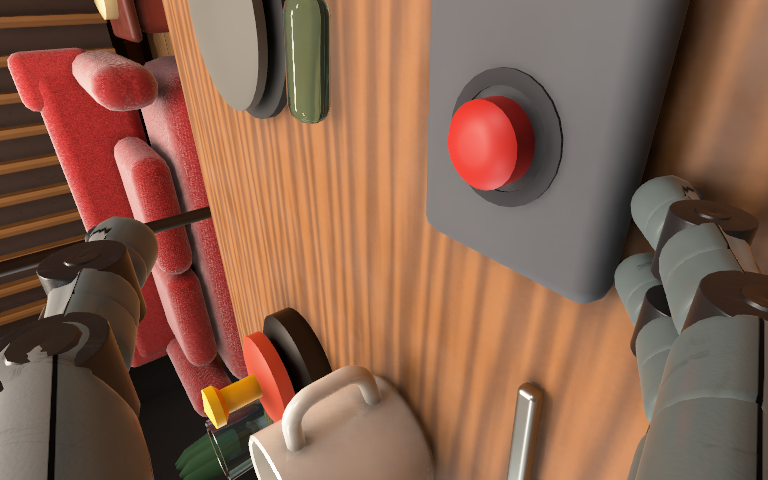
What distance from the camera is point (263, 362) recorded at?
15.11 inches

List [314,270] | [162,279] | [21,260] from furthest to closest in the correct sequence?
1. [162,279]
2. [21,260]
3. [314,270]

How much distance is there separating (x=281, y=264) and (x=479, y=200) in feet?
0.939

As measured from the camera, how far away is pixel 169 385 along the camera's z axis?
5.286 meters

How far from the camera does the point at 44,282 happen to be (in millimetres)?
99

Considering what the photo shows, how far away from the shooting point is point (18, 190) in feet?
10.803

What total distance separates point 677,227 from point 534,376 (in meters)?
0.114

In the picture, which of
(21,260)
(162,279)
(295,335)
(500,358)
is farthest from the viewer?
(162,279)

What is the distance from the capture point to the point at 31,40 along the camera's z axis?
9.943ft

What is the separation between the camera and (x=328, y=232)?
0.311 meters

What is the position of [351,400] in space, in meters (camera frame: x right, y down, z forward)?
(-0.021, 0.103, 0.289)

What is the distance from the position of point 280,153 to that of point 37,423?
0.952 feet

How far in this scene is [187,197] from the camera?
2377 millimetres

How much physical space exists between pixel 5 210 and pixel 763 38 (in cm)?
428.4

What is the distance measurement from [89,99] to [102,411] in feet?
9.770

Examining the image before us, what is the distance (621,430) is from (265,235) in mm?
336

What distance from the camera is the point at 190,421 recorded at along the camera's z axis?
489.5 centimetres

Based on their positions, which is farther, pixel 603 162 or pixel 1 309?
pixel 1 309

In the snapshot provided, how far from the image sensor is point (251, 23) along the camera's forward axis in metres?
0.258

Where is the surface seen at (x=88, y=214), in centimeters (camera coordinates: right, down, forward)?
(-176.3, -15.2, 268.4)

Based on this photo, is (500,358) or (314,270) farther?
(314,270)

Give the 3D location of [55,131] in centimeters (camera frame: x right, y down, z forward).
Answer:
(-178.5, -59.0, 244.5)

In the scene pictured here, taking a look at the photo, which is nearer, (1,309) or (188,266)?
(188,266)
